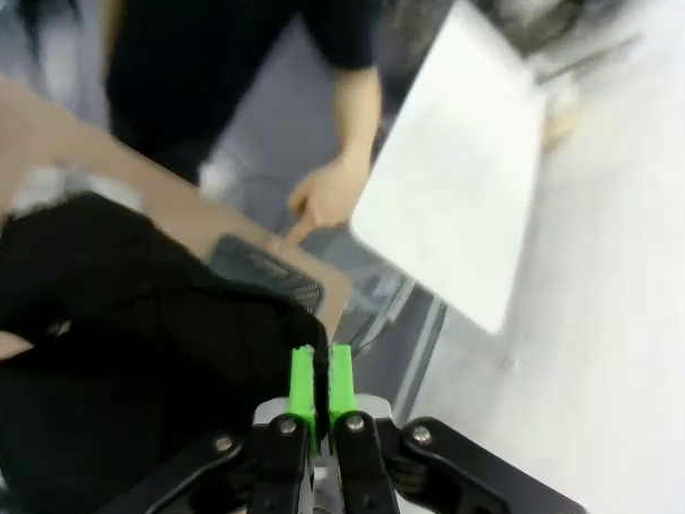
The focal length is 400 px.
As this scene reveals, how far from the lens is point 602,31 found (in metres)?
1.868

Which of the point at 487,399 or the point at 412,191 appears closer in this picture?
the point at 412,191

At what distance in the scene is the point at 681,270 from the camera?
1.136 meters

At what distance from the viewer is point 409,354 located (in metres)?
2.027

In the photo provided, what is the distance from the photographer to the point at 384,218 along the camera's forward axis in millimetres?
1010

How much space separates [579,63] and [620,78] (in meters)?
0.839

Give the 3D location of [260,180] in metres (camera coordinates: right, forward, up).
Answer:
(-0.371, 1.815, 0.350)

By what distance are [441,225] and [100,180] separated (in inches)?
33.67

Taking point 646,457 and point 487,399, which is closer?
point 646,457

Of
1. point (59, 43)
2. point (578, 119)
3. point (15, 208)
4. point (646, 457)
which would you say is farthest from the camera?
point (578, 119)

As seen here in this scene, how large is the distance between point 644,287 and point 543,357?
510mm

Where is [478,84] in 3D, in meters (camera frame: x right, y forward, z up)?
(0.496, 1.342, 0.633)

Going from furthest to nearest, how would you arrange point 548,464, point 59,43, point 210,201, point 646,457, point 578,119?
point 578,119
point 59,43
point 548,464
point 646,457
point 210,201

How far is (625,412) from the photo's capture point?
42.57 inches

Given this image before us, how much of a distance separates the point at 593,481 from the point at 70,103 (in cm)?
249.4

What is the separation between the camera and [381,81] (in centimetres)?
231.4

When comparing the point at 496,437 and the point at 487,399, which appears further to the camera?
the point at 487,399

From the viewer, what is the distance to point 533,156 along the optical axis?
143.2cm

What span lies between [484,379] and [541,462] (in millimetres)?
512

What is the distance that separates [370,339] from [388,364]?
0.173 metres

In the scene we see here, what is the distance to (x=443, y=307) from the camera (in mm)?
2188

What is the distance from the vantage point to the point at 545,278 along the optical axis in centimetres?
172.1

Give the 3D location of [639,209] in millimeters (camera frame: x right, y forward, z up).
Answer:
(1289, 1429, 218)
